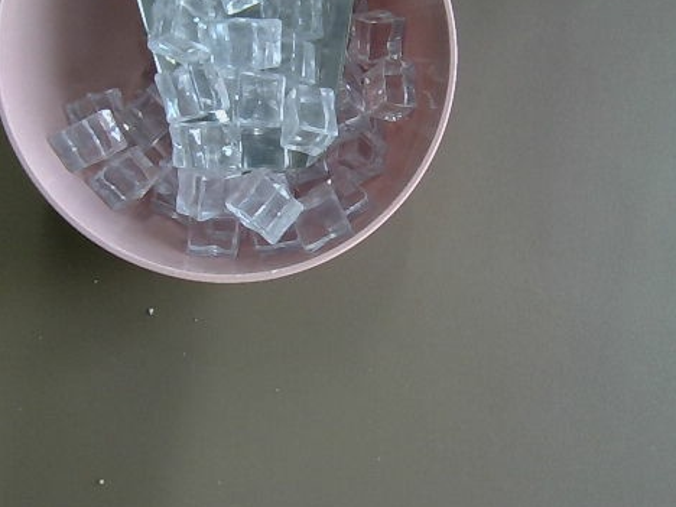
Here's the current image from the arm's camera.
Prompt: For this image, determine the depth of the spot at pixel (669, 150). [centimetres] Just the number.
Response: 39.4

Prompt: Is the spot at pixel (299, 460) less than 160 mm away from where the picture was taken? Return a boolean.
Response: false

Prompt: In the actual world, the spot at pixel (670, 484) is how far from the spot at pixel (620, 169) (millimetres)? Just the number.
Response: 188

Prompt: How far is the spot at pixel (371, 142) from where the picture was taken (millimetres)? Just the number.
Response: 343

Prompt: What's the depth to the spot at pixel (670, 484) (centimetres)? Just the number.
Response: 38.7

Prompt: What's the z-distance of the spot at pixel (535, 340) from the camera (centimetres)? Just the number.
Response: 38.7

